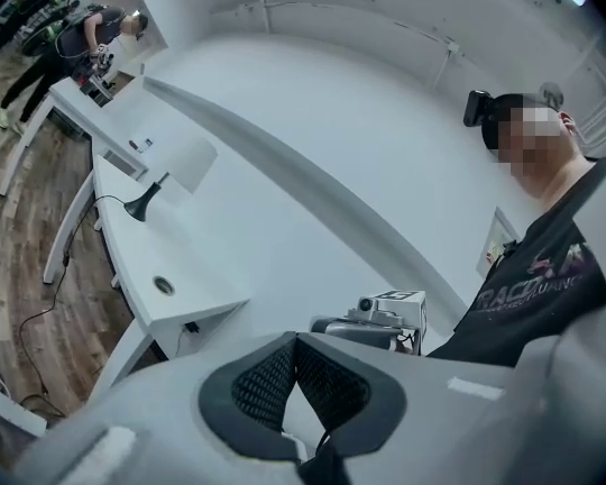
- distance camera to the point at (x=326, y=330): 12 cm.
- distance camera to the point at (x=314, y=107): 94 cm.
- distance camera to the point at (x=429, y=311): 77 cm.
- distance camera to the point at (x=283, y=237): 89 cm.
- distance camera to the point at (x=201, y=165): 50 cm.
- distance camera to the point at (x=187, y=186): 49 cm.
